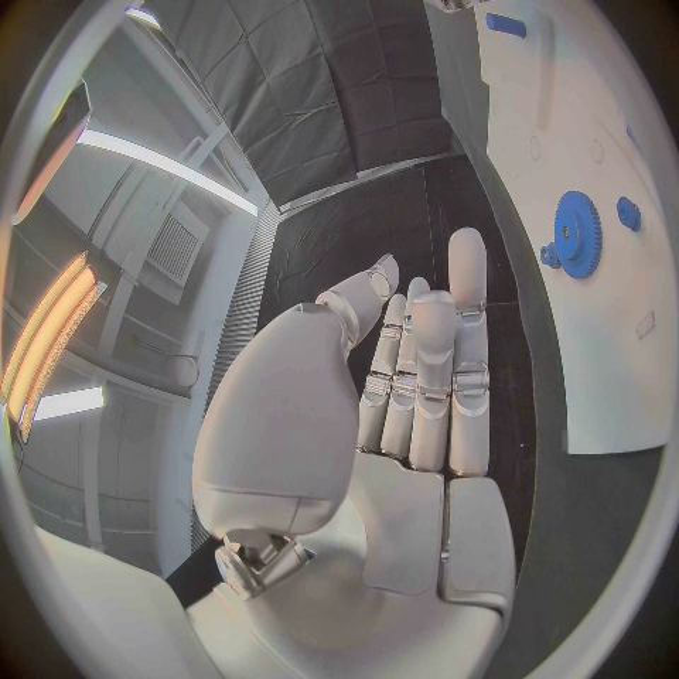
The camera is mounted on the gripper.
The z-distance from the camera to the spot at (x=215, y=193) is 119.3 cm.
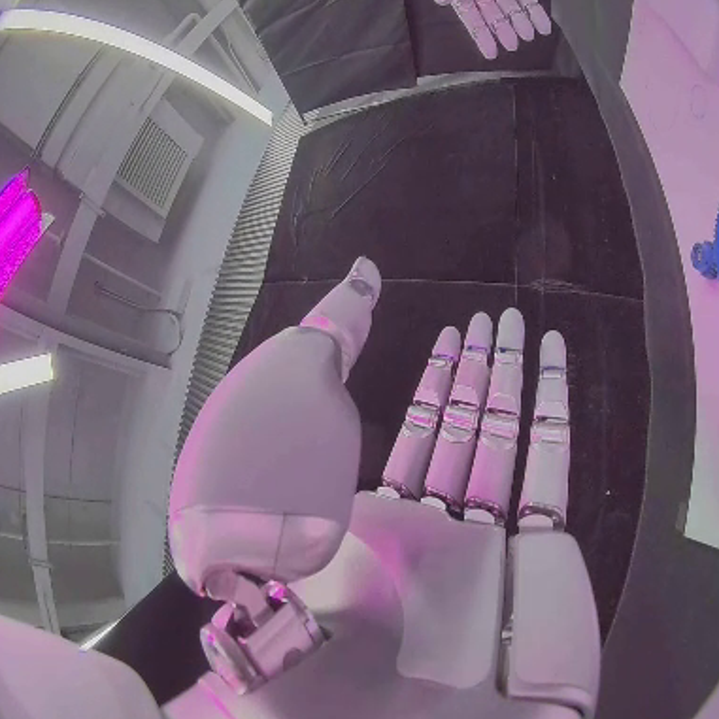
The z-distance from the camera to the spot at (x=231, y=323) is 109.1 cm.
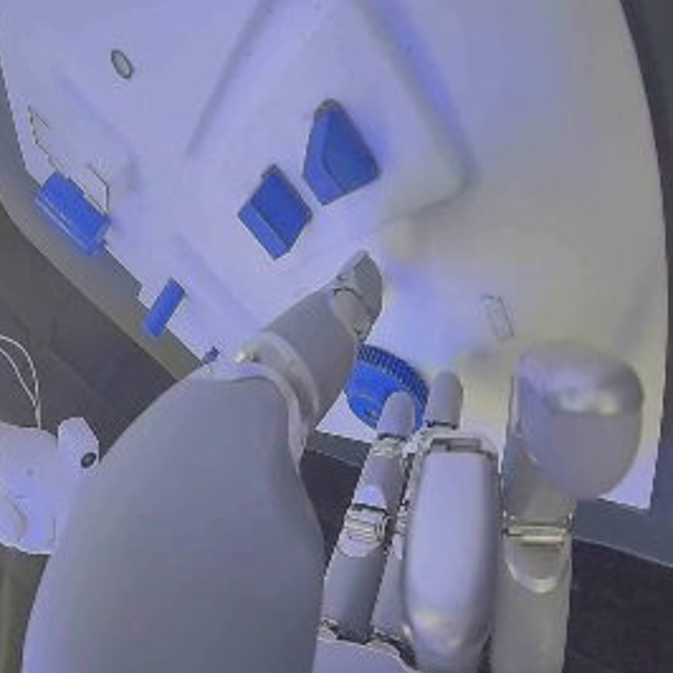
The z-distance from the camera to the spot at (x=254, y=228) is 12.5 cm.
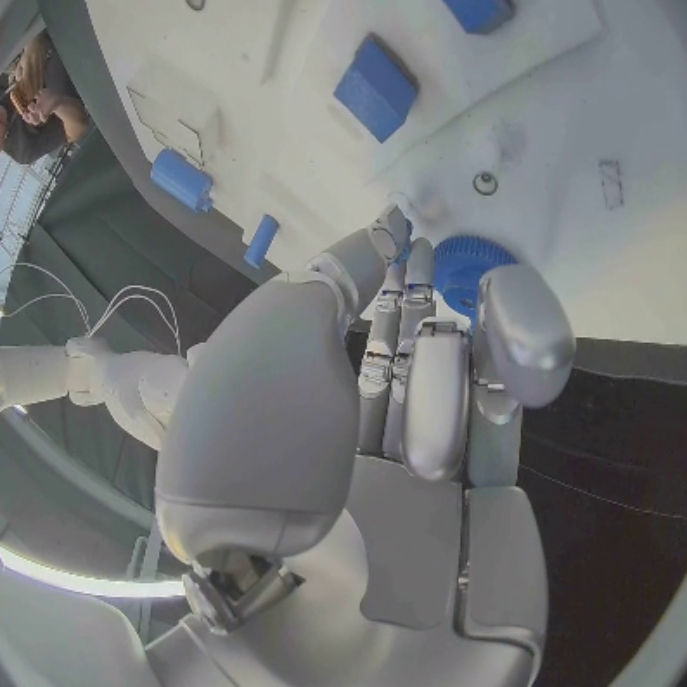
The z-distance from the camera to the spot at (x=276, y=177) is 14.4 cm.
